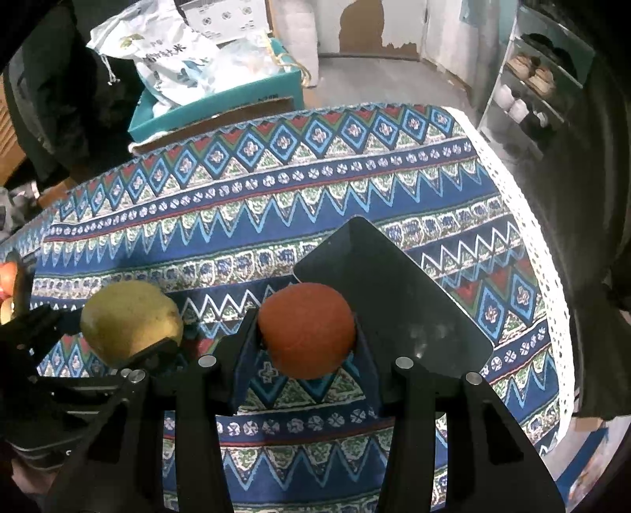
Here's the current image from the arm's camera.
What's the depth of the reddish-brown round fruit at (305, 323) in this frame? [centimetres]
9.5 cm.

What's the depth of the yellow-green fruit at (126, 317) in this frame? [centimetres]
12.0 cm.

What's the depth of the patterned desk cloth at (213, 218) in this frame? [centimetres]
21.4 cm.

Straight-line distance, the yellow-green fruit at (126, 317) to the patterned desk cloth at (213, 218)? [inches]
4.9 in.

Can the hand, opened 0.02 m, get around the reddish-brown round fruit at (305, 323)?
No.

